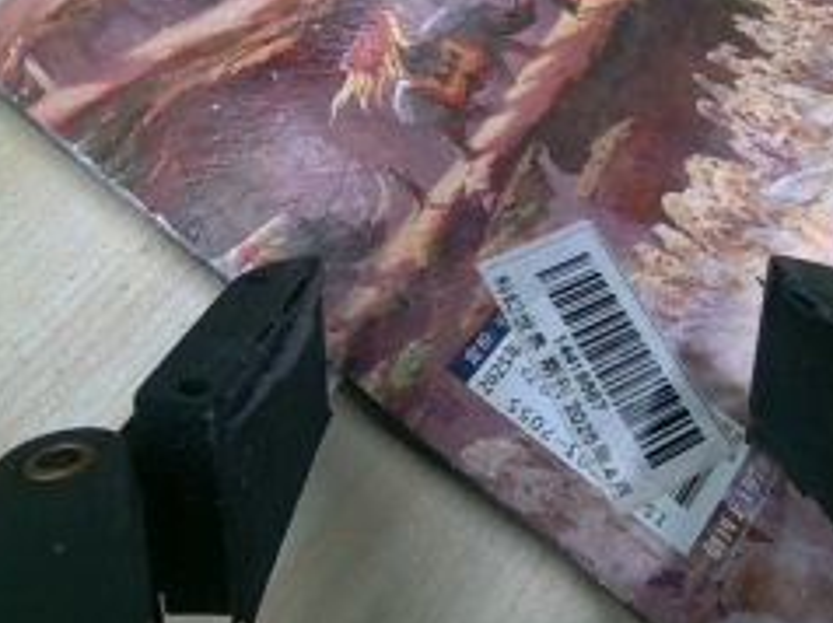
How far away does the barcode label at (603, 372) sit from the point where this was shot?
0.112 m
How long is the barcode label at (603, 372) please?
0.040 m
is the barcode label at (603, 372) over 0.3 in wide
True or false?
true
